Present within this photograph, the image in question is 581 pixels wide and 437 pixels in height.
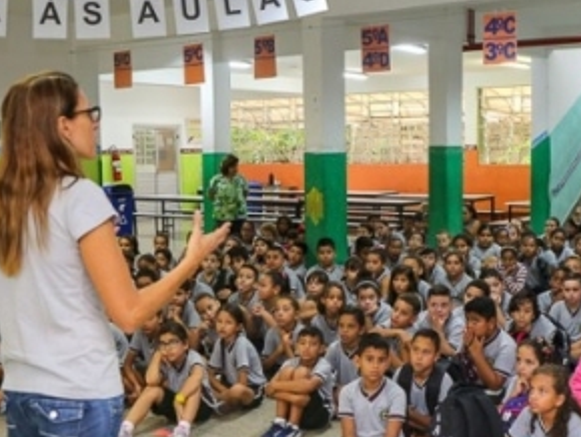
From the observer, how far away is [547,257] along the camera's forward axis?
840cm

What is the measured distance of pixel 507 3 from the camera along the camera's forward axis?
28.8ft

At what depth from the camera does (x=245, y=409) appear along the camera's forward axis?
5609 mm

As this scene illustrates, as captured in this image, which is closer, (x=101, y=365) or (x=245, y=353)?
(x=101, y=365)

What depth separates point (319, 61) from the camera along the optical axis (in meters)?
9.78

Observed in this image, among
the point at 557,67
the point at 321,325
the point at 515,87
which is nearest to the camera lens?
the point at 321,325

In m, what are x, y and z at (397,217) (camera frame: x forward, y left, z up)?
(14.96, -1.78, 0.01)

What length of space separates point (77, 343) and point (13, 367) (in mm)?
181

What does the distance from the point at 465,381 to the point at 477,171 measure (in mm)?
13136

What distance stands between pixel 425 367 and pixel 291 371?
2.82 feet

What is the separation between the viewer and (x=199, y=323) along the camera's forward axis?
6.52 meters

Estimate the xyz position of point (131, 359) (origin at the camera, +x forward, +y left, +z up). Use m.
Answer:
(5.75, 1.00, -0.89)

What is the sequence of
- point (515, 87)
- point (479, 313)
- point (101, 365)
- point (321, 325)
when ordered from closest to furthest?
point (101, 365) < point (479, 313) < point (321, 325) < point (515, 87)

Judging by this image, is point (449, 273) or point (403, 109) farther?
point (403, 109)

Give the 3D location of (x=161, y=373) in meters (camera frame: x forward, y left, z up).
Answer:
(5.38, 0.76, -0.91)

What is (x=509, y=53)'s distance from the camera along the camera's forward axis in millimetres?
9058

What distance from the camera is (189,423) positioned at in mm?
5025

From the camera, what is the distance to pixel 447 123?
1132 centimetres

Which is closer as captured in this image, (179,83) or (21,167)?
(21,167)

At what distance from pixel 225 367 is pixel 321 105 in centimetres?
475

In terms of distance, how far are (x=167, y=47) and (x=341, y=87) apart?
156 inches

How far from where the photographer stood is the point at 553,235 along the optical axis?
8.99 meters

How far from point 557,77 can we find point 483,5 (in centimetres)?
625
